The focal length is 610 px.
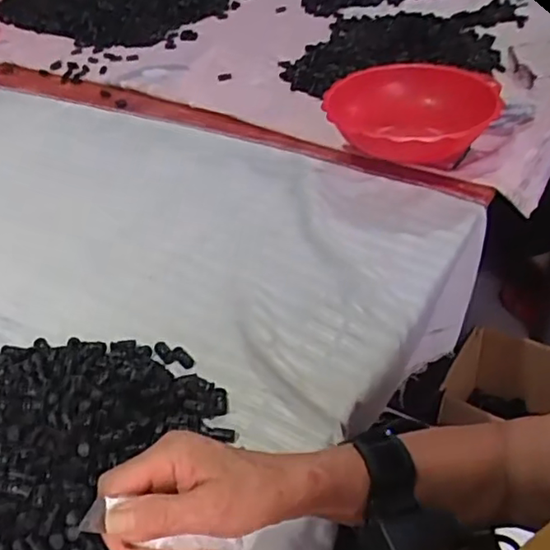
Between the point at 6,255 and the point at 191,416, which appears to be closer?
the point at 191,416

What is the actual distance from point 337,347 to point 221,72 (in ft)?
2.583

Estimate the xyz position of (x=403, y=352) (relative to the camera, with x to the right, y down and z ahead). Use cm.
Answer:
(13.7, 8.3, 64.5)

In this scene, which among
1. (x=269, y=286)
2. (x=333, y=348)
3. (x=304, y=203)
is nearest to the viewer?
(x=333, y=348)

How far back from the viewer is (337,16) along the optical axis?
1472 millimetres

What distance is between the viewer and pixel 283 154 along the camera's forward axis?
3.114 feet

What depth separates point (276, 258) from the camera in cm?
74.4

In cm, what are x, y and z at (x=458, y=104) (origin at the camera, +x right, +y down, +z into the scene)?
(28.0, -26.1, 93.2)

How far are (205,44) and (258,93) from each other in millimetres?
385

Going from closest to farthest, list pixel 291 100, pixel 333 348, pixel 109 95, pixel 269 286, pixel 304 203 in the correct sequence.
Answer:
1. pixel 333 348
2. pixel 269 286
3. pixel 304 203
4. pixel 291 100
5. pixel 109 95

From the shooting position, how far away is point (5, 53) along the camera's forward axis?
1.450 meters

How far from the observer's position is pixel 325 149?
0.945 metres

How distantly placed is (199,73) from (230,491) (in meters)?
1.058

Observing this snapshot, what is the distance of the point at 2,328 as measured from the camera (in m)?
0.684

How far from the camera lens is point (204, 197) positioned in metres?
0.864

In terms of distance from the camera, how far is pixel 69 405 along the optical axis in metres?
0.538

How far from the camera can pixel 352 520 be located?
1.309 ft

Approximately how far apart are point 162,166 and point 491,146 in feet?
1.622

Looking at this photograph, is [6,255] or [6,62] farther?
[6,62]

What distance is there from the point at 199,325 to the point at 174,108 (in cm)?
61.2

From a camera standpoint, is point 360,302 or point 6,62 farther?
point 6,62

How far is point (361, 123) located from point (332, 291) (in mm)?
325

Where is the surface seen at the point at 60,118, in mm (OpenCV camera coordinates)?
(-389, -283, 1103)
